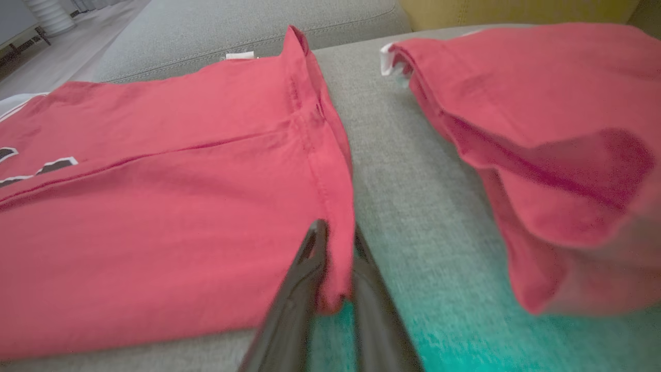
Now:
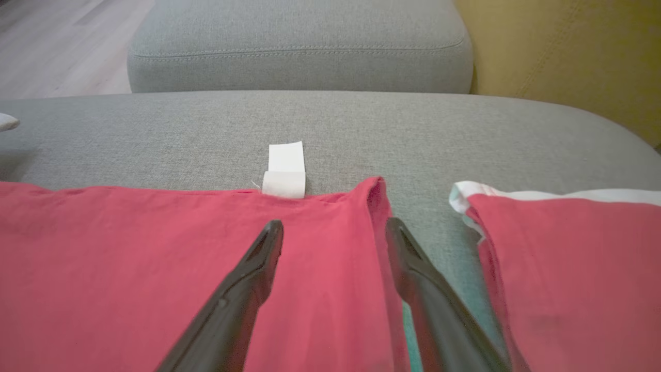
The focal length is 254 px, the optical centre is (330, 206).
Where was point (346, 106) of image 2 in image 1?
hidden
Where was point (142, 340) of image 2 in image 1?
[90, 233]
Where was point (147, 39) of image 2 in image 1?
[107, 66]
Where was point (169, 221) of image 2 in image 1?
[119, 150]
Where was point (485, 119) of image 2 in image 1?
[417, 38]
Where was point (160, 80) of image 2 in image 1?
hidden
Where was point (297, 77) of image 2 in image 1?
hidden
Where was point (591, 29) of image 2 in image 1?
out of view
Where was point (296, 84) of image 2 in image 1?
hidden
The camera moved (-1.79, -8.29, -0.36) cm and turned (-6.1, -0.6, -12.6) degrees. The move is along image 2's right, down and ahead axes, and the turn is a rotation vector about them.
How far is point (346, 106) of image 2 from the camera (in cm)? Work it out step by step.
Same point in image 1: hidden, so can't triangulate
Estimated depth ≈ 22.9 cm
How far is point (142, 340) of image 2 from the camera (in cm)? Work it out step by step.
Same point in image 1: (90, 233)
Lens distortion: too large to triangulate
Estimated depth ≈ 11.2 cm
